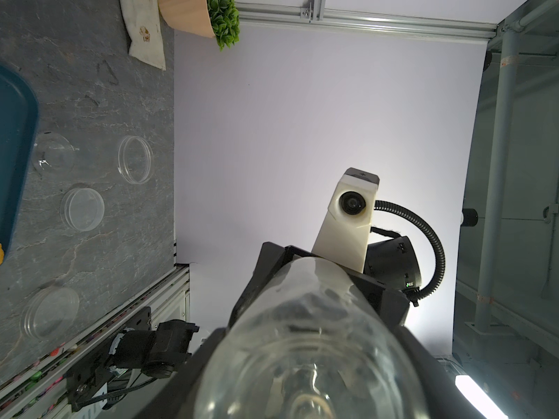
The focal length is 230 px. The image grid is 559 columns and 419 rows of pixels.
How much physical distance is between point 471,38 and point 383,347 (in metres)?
0.962

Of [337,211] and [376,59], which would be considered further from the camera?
[376,59]

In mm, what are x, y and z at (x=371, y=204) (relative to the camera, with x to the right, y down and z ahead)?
(66, -3, 161)

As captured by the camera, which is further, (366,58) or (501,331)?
(501,331)

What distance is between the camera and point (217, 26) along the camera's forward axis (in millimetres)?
592

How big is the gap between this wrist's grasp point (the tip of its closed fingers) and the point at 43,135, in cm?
42.5

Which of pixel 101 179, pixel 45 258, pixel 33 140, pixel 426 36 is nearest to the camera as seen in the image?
pixel 33 140

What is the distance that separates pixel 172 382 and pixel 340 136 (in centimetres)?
73.6

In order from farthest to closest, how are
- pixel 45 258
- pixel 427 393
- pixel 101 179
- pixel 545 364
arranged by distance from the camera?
pixel 545 364 > pixel 101 179 > pixel 45 258 > pixel 427 393

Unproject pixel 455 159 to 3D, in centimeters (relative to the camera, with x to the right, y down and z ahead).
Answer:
(57.3, -15.3, 70.3)

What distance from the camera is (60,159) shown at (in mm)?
366

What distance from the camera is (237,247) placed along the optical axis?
786 millimetres

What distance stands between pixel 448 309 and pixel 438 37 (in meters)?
0.821

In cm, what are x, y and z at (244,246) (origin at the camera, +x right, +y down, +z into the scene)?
(-10.9, 11.2, 78.5)

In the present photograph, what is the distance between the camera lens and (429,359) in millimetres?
71

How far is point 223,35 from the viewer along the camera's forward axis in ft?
1.992

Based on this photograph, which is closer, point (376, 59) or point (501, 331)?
point (376, 59)

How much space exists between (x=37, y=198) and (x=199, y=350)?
0.387 metres

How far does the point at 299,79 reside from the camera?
70.6 cm

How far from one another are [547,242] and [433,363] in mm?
3210

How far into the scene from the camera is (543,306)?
183.1cm

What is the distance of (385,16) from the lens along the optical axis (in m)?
0.640

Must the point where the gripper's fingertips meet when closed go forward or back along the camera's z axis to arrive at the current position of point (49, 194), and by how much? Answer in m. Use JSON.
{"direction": "forward", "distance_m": 0.259}

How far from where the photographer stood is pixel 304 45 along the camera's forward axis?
0.692m

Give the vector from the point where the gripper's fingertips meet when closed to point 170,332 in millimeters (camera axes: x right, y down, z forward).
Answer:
(-204, 160, 357)

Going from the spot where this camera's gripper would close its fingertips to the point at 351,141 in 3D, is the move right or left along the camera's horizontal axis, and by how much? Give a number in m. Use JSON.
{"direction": "right", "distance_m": 0.222}

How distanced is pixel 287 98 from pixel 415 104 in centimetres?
40.3
